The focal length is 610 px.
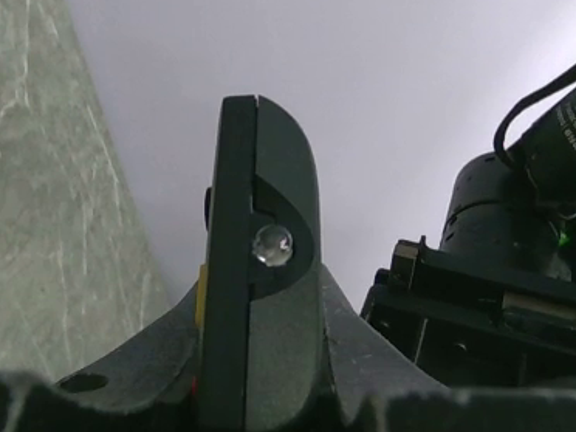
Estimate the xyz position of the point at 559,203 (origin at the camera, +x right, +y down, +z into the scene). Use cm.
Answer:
(12.5, -0.6, 27.5)

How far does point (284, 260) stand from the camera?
7.3 centimetres

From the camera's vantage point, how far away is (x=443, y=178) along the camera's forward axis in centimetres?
82.0

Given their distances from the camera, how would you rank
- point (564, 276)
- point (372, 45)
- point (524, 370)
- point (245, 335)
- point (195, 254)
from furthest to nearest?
point (195, 254), point (372, 45), point (564, 276), point (524, 370), point (245, 335)

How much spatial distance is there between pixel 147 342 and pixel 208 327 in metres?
0.027

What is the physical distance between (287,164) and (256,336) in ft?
0.083

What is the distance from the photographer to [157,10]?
0.789m

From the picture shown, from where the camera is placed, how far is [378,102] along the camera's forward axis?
2.626 feet

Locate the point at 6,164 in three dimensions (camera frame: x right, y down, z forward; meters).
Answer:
(-0.251, -0.046, 0.543)

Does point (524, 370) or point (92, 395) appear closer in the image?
point (92, 395)

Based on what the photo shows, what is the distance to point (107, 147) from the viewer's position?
76.8cm

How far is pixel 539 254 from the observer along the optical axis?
26.3 centimetres

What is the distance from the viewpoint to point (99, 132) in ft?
2.491

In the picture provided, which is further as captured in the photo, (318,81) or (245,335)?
(318,81)

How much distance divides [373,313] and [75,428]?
0.644 ft

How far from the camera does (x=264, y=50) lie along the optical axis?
793mm

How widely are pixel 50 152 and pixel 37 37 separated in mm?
139

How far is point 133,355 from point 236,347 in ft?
0.086

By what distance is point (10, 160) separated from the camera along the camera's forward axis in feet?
1.798

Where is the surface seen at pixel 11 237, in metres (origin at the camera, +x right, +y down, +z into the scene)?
(-0.236, 0.018, 0.522)

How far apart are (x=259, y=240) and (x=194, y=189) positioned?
0.776 m

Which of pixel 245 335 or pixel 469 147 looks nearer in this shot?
pixel 245 335

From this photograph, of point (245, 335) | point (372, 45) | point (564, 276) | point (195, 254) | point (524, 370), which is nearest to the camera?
point (245, 335)
